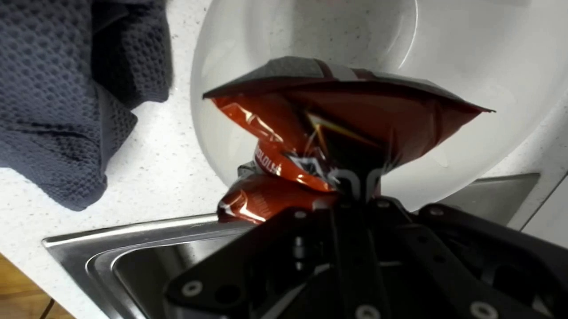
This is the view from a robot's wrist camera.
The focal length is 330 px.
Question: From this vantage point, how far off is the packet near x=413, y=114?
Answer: Approx. 13.0 cm.

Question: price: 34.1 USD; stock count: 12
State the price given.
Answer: The price is 34.1 USD.

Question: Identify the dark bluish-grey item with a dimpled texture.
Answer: It is a cloth.

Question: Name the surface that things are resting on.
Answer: A white speckled countertop

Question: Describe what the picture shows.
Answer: A black gripper holds a crumpled, shiny reddish packet over a white bowl, with a dark textured cloth and a metal sink nearby on a speckled white counter.

